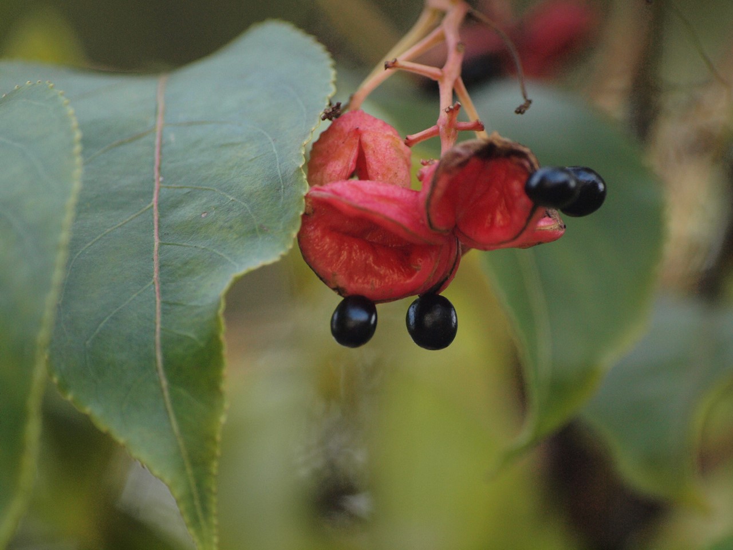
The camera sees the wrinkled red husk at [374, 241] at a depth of 4.3 inches.
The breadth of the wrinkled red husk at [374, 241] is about 0.4 inches.
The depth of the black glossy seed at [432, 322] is 4.2 inches.
